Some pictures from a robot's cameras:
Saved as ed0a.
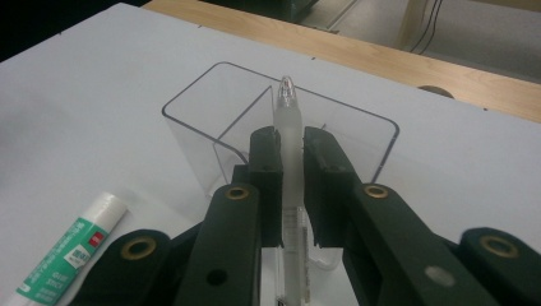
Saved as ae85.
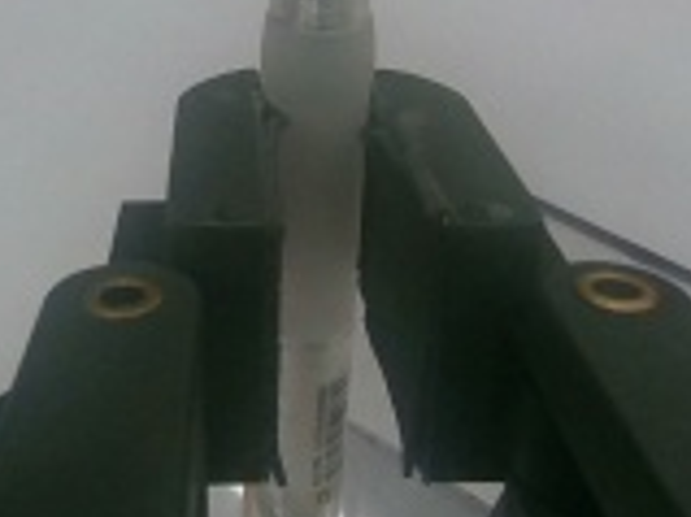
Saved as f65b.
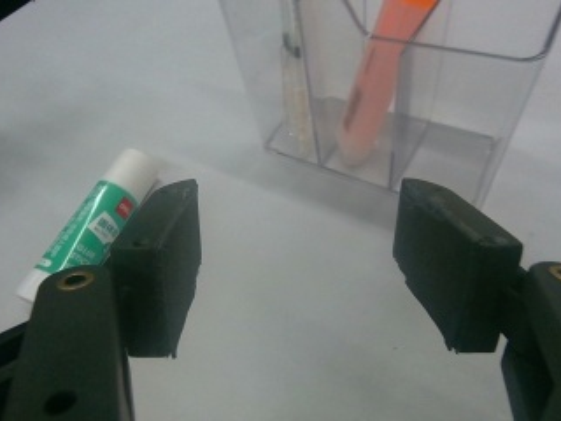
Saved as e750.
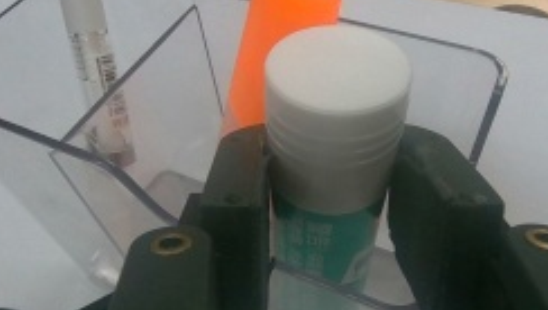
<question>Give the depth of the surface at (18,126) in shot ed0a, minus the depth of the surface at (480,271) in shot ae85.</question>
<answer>23.8 centimeters.</answer>
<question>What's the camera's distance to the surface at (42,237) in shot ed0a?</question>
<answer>Around 23.0 centimeters.</answer>
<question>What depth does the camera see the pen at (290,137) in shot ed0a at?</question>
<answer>Around 10.0 centimeters.</answer>
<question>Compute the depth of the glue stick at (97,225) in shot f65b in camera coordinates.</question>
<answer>Around 19.5 centimeters.</answer>
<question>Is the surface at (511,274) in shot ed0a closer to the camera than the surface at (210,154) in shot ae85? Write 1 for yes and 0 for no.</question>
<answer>1</answer>
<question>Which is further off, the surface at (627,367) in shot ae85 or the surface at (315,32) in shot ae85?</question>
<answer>The surface at (315,32) in shot ae85.</answer>
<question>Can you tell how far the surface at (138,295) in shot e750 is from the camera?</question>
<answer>Around 6.1 centimeters.</answer>
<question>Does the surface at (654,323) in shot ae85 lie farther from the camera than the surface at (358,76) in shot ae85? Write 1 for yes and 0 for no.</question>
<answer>0</answer>
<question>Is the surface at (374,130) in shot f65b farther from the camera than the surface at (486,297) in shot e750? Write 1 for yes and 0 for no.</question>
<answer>1</answer>
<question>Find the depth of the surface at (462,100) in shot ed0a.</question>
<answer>Around 33.2 centimeters.</answer>
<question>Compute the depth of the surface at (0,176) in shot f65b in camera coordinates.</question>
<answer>Around 26.7 centimeters.</answer>
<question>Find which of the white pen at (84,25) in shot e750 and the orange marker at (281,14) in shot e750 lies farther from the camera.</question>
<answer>The white pen.</answer>
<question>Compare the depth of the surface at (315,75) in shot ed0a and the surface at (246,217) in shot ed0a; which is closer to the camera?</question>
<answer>The surface at (246,217) in shot ed0a.</answer>
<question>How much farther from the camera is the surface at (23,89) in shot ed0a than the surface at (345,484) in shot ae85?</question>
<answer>16.3 centimeters.</answer>
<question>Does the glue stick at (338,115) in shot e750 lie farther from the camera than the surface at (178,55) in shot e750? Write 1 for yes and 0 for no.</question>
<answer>0</answer>
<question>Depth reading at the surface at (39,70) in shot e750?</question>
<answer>Around 14.5 centimeters.</answer>
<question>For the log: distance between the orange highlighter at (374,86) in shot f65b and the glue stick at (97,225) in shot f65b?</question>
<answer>Around 15.1 centimeters.</answer>
